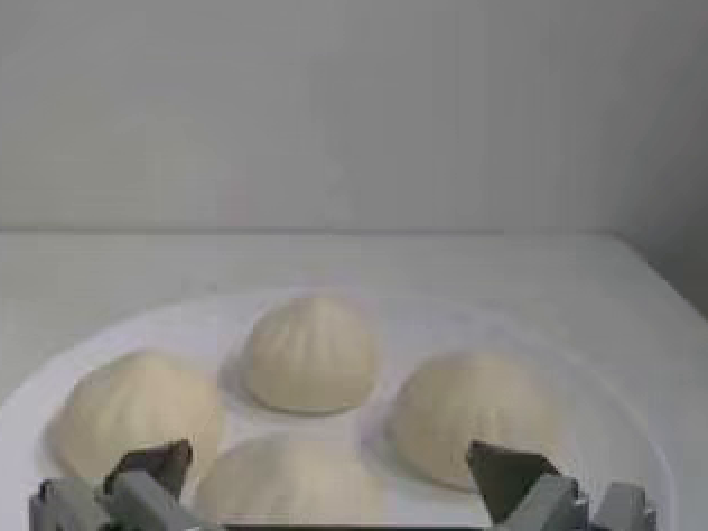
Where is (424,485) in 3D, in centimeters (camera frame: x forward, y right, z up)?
(34.7, 3.2, -10.4)

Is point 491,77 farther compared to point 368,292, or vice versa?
point 491,77

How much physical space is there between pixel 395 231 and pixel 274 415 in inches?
12.32

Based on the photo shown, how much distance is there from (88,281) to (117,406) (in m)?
0.270

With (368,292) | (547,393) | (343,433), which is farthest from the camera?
(368,292)

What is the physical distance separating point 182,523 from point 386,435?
9.45 inches

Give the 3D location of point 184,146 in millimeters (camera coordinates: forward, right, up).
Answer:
(642, -151, 104)

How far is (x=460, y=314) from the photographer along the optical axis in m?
0.493

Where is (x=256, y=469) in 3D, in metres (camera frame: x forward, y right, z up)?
(0.280, -0.038, -0.079)

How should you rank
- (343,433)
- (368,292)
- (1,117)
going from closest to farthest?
(343,433) < (368,292) < (1,117)

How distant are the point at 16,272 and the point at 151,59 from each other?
0.688 ft

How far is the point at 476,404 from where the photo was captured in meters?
0.331

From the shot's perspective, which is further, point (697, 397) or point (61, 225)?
point (61, 225)

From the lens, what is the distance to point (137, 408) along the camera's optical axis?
1.059 feet

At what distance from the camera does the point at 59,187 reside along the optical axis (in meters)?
0.650

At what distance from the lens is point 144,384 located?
1.085 ft

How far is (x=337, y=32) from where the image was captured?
613 millimetres

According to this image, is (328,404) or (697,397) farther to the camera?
(697,397)

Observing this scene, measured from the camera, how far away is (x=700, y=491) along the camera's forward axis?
0.382m

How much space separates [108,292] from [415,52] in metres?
0.319

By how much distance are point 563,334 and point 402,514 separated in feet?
0.807

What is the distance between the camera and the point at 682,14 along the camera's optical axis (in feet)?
2.050

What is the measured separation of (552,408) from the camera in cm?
34.3
